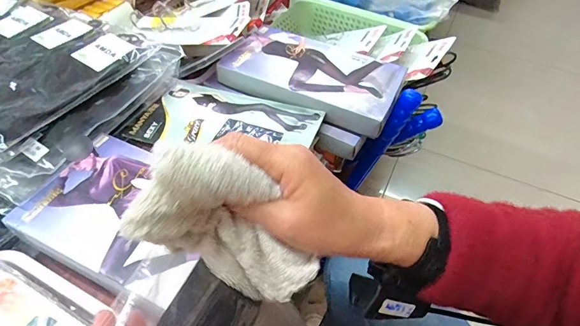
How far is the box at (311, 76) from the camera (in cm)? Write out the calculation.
Endpoints: (226, 54), (391, 109)
Real span ≈ 27.9 cm
Span in pixels = √((391 - 226)² + (109 - 54)²) = 174 px
Focal length ≈ 370 px
Depth = focal length × real span / span in pixels = 370 × 27.9 / 174 = 59.3 cm
